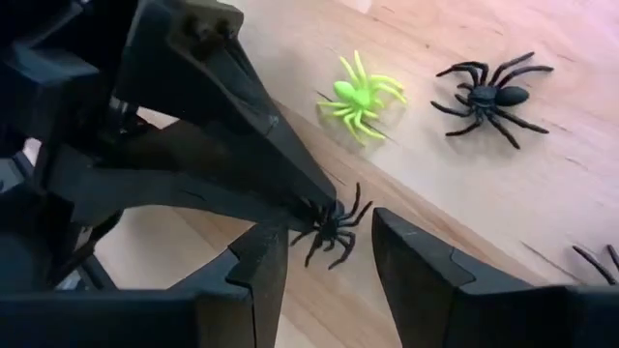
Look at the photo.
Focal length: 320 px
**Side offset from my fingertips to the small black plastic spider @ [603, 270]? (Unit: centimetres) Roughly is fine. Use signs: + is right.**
+7

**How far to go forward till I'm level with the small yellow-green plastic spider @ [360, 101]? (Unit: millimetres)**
18

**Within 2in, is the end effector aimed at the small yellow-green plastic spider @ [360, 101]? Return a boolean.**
True

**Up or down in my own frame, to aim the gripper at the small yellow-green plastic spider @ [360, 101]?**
up

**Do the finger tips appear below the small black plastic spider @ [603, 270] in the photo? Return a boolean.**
False

